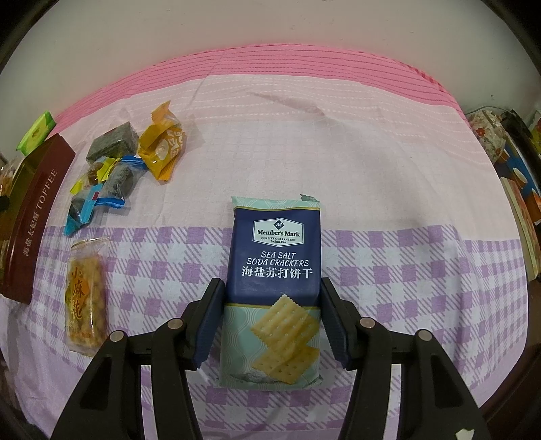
lens-to-point at x=307, y=76 distance: 227mm.
the point at x=306, y=72 to the point at x=130, y=200 straight line: 275mm.
the point at x=237, y=138 z-depth: 172mm.
the point at x=221, y=108 camera depth: 194mm.
the point at x=296, y=237 depth estimate: 110mm.
camera-to-point at x=306, y=72 distance: 233mm.
